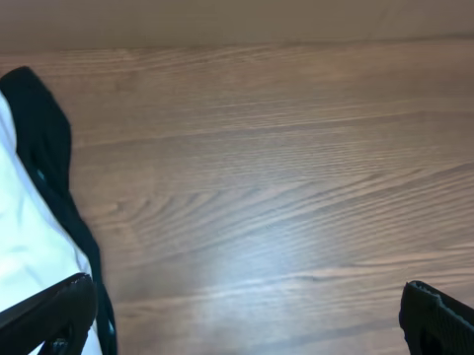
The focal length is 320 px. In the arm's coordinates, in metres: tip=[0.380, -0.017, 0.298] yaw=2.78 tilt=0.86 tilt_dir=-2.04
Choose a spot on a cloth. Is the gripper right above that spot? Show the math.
Cloth: pixel (7, 252)
Spot straight below the gripper: (215, 307)
Gap right in the picture ≈ -0.213 m
Gap up in the picture ≈ 0.047 m
Picture right, in the arm's axes = (cos(yaw), sin(yaw)) = (cos(2.78), sin(2.78)) = (-0.935, 0.354)
Picture up, in the arm's axes = (-sin(yaw), cos(yaw)) = (-0.354, -0.935)
Move = gap right · picture right + gap up · picture up = -0.213 · (-0.935, 0.354) + 0.047 · (-0.354, -0.935) = (0.183, -0.119) m
New position = tip + move = (0.380, -0.017) + (0.183, -0.119) = (0.563, -0.136) m
Distance to move = √(0.183² + (-0.119)²) = 0.218 m
Lined up (within 0.02 m)? 0.218 ≥ 0.02, so no
